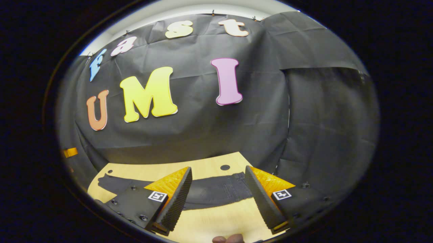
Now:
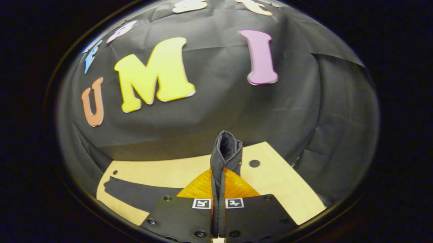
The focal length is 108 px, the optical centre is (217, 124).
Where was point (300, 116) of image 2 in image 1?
[270, 128]
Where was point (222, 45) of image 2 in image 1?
[199, 73]
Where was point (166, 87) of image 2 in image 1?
[158, 106]
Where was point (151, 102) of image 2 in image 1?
[146, 116]
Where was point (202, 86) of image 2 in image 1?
[183, 107]
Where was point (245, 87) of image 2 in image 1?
[214, 107]
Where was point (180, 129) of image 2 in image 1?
[166, 138]
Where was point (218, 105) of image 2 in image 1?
[194, 121]
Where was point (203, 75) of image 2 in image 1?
[183, 98]
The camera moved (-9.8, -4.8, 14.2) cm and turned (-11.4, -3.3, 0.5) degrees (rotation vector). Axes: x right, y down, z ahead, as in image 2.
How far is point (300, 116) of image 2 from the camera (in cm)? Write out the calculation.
Match in image 1: (270, 128)
Lens distortion: too large to triangulate
Depth ≈ 51.4 cm
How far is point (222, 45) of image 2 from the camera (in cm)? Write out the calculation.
Match in image 1: (199, 73)
Lens distortion: too large to triangulate
Depth ≈ 33.0 cm
